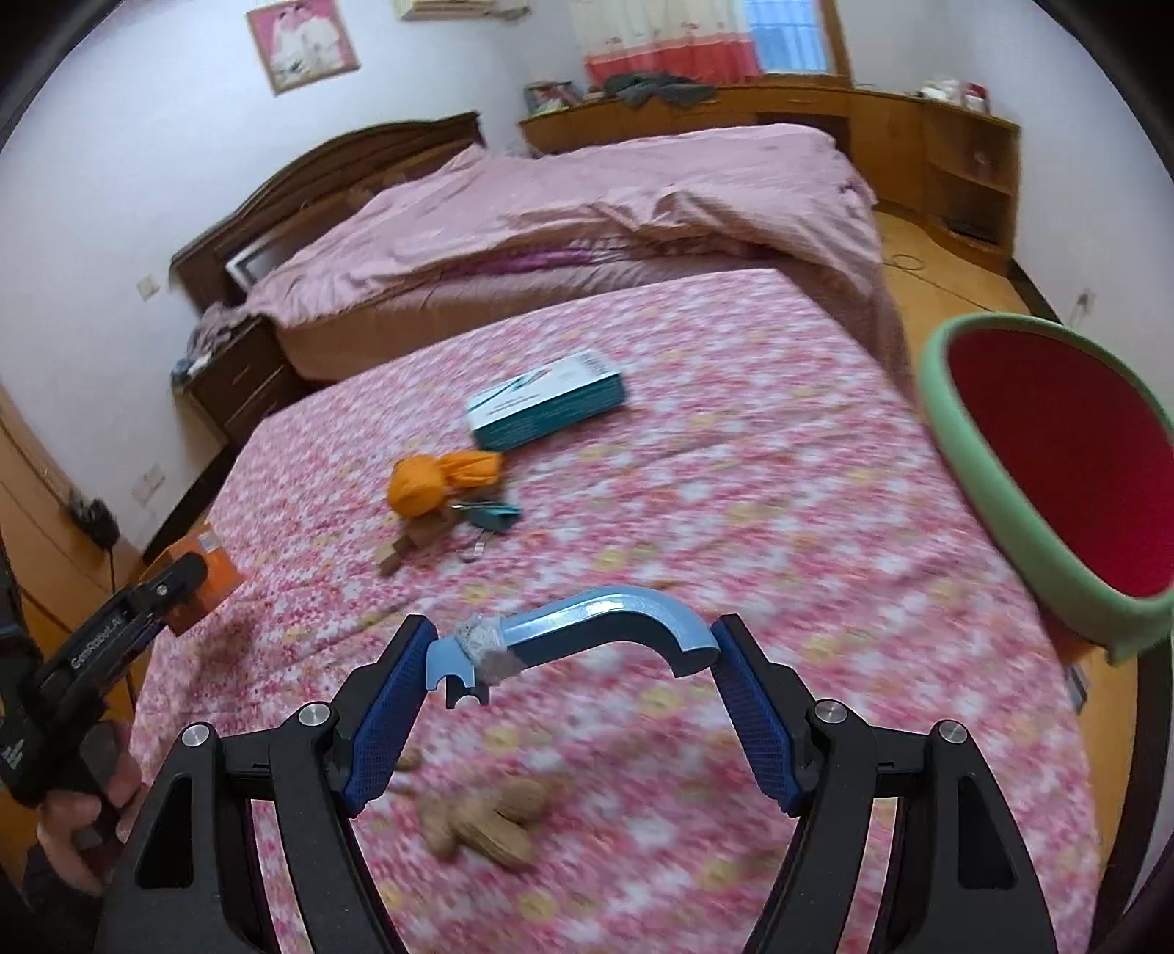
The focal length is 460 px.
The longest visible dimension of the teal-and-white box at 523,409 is 9cm.
